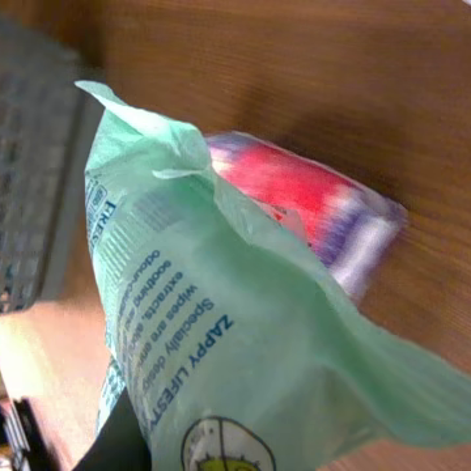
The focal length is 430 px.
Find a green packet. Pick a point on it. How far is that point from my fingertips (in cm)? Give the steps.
Where the fingertips would meet: pixel (185, 389), depth ≈ 9.5 cm
Green packet: pixel (272, 381), depth ≈ 7.0 cm
Ahead = object depth - fingertip depth = 7.0 - 9.5 = -2.5 cm
Right of the fingertips ≈ 1.5 cm
Down from the fingertips ≈ -1.0 cm
Total distance = sqrt(ahead^2 + right^2 + down^2) = sqrt((-2.5)^2 + 1.5^2 + (-1.0)^2) = 3.1 cm
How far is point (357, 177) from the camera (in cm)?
25.1
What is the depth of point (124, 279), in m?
0.093
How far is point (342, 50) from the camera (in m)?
0.265
